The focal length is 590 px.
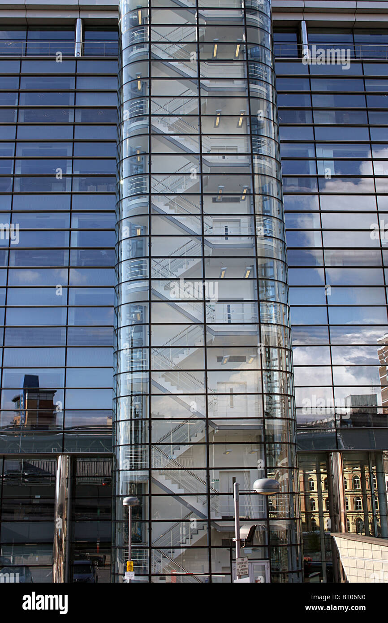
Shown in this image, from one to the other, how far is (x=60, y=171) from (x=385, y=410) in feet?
69.3

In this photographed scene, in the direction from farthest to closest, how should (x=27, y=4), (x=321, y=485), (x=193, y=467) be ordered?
1. (x=27, y=4)
2. (x=321, y=485)
3. (x=193, y=467)

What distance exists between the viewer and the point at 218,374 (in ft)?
81.1

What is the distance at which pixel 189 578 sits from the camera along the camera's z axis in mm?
21516

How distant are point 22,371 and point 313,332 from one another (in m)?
14.8

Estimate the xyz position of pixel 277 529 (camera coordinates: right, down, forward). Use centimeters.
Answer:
(319, 831, 2259)

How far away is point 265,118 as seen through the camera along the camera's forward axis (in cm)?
2867

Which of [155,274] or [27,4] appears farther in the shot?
[27,4]

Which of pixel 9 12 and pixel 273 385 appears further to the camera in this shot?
pixel 9 12

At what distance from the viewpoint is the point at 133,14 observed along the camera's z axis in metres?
29.7

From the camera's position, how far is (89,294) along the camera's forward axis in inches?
1200

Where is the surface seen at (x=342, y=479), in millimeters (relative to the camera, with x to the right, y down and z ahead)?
(7151, 8100, 28469)

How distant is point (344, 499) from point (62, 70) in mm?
27664

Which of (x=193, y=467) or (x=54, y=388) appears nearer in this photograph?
(x=193, y=467)

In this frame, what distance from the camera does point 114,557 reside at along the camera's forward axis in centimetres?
2292

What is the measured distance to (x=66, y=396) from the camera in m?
29.0

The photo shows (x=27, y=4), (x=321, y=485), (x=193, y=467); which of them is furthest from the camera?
(x=27, y=4)

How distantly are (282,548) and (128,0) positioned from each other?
26.8m

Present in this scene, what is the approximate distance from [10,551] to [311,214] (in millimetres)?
22625

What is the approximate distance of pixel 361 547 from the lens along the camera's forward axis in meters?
18.1

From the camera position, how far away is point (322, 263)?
31.1m

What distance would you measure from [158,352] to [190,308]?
2.41 meters

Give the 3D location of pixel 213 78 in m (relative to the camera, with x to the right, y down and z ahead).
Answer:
(0.95, -11.34, 28.75)
